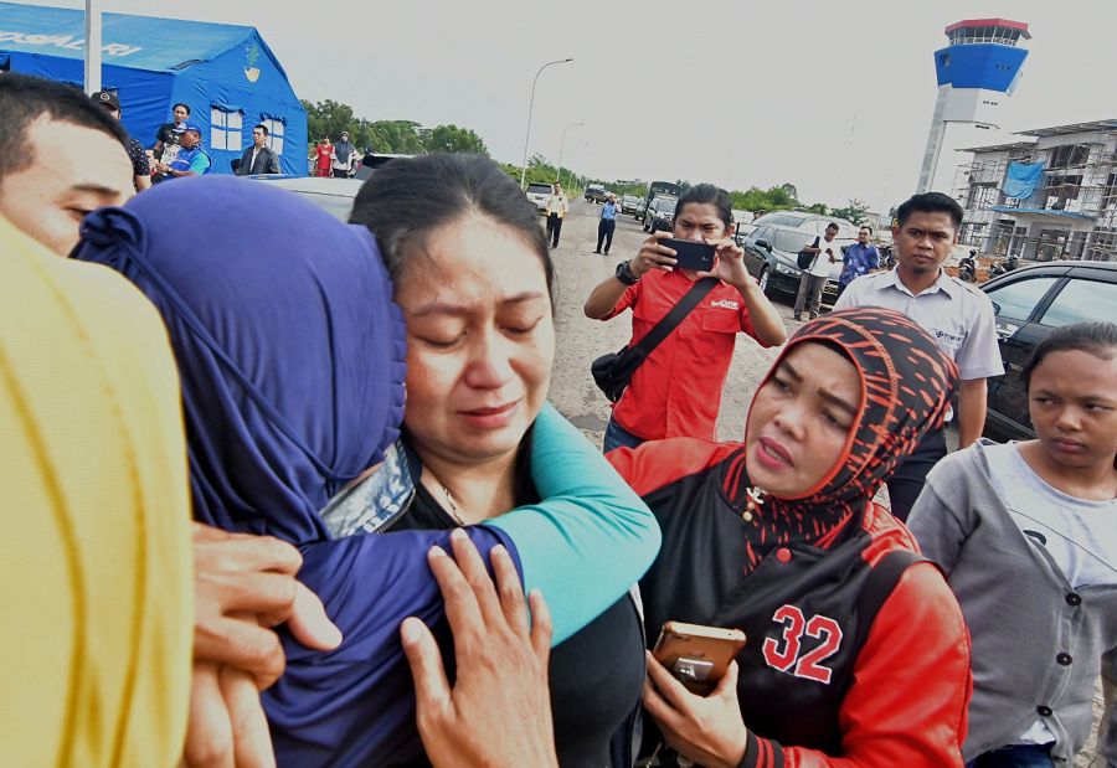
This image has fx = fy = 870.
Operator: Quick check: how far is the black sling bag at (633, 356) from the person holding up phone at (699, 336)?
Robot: 0.7 feet
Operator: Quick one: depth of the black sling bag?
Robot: 8.5 feet
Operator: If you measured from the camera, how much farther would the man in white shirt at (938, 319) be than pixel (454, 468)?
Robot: 5.3 feet
